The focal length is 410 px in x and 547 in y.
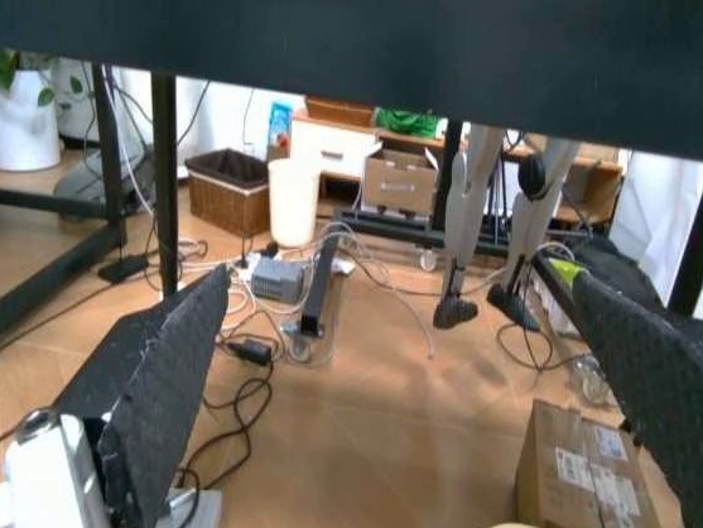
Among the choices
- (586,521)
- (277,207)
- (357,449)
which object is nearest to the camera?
(586,521)

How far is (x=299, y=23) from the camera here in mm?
129

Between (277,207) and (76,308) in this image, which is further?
(277,207)

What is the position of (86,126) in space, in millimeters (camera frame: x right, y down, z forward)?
(-1707, -662, 2652)

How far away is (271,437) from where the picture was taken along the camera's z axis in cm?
106.5

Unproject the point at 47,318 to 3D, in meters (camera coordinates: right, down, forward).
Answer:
(-0.985, 0.133, 1.326)

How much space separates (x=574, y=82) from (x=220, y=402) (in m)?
1.15

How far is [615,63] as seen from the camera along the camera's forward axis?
0.12 meters

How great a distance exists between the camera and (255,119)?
102.45 inches

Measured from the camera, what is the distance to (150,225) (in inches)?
76.40

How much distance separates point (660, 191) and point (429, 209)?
1092mm

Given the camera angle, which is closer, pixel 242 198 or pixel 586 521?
pixel 586 521

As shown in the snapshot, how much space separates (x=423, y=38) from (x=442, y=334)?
148.7 centimetres

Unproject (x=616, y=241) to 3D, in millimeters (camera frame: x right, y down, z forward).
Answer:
(1455, -92, 2213)

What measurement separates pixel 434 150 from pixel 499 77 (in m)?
2.17

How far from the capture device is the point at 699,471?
0.08 metres

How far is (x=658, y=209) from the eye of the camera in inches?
76.10

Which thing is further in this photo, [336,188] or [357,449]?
[336,188]

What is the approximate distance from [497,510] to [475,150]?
665 millimetres

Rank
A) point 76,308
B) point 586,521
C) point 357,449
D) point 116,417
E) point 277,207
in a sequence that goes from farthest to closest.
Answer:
1. point 277,207
2. point 76,308
3. point 357,449
4. point 586,521
5. point 116,417

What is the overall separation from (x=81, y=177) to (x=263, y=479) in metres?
1.61

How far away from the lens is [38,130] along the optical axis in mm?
2261

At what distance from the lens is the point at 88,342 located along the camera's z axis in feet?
4.12
